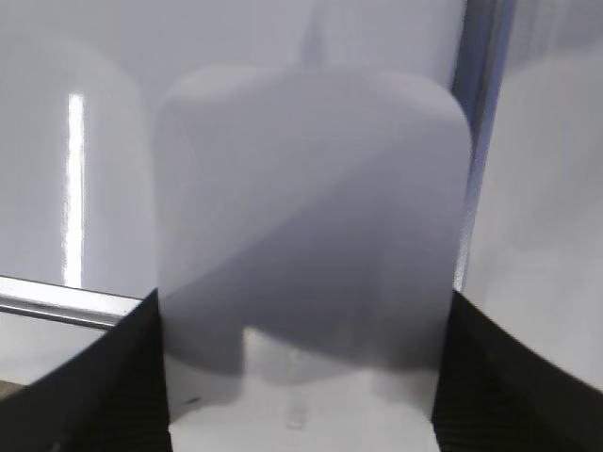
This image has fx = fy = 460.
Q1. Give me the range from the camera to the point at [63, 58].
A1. Around 21.3 centimeters.

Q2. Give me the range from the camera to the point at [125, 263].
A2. Around 23.0 centimeters.

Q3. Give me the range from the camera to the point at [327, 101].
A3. Around 9.3 centimeters.

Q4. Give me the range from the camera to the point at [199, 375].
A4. Around 10.3 centimeters.

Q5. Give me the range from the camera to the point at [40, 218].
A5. Around 23.2 centimeters.

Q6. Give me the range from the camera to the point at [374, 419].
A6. Around 10.5 centimeters.

